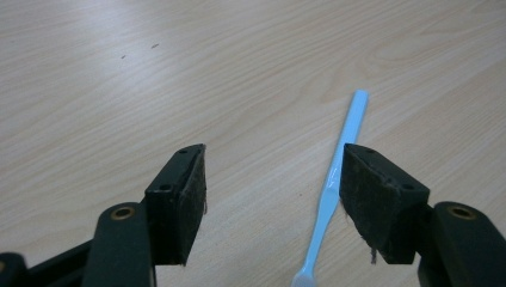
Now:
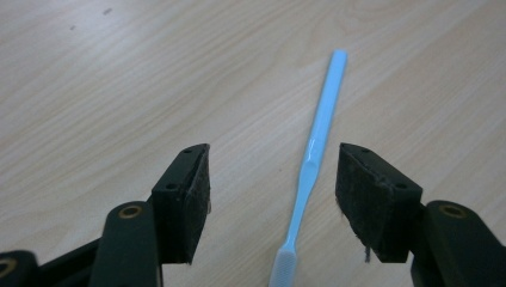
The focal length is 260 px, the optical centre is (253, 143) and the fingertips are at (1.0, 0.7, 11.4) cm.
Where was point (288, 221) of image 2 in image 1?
[306, 246]
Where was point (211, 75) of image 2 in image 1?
[240, 104]
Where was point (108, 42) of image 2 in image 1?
[151, 70]
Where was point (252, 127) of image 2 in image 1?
[275, 152]
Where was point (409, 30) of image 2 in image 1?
[428, 78]
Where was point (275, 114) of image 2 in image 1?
[298, 142]
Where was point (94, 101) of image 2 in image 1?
[132, 117]
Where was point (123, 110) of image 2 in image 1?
[156, 127]
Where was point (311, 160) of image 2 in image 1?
[332, 187]
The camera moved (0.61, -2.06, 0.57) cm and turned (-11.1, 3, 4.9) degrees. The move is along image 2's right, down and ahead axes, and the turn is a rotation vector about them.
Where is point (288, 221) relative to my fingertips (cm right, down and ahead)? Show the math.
Same point in image 1: (306, 246)
Lens distortion: small
With the camera's turn undone = (306, 246) rotated by (11.1, -3, -4.9) degrees = (296, 187)
Shift in y = 187 − 221 = -34 px
Pixels from centre = 187 − 143 = 44 px
Depth = (focal length × move down − pixels from centre × move ahead) ÷ shift = (260 × (-2.06) − 44 × 0.57) ÷ (-34) = (-535.6 − 25.08) ÷ (-34) = -560.68 ÷ (-34) = 16.5 cm
Right of the camera = (x − centre x) × depth ÷ focal length = (288 − 253) × 16.5 ÷ 260 = 2.2 cm
Down from the camera = (y − centre y) × depth ÷ focal length = (221 − 143) × 16.5 ÷ 260 = 5.0 cm
From the fingertips = (right, down, depth) − fingertips = (2.2, 5.0, 16.5) − (1.0, 0.7, 11.4) = (1.2, 4.3, 5.1) cm
Between the fingers? no
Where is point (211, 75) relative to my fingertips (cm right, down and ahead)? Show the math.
Same point in image 1: (240, 104)
Lens distortion: small
With the camera's turn undone = (240, 104) rotated by (11.1, -3, -4.9) degrees = (220, 52)
Shift in y = 52 − 75 = -23 px
Pixels from centre = 52 − 143 = -91 px
Depth = (focal length × move down − pixels from centre × move ahead) ÷ shift = (260 × (-2.06) − (-91) × 0.57) ÷ (-23) = (-535.6 − (-51.87)) ÷ (-23) = -483.73 ÷ (-23) = 21.0 cm
Right of the camera = (x − centre x) × depth ÷ focal length = (211 − 253) × 21.0 ÷ 260 = -3.4 cm
Down from the camera = (y − centre y) × depth ÷ focal length = (75 − 143) × 21.0 ÷ 260 = -5.5 cm
From the fingertips = (right, down, depth) − fingertips = (-3.4, -5.5, 21.0) − (1.0, 0.7, 11.4) = (-4.4, -6.2, 9.6) cm
Between the fingers? no
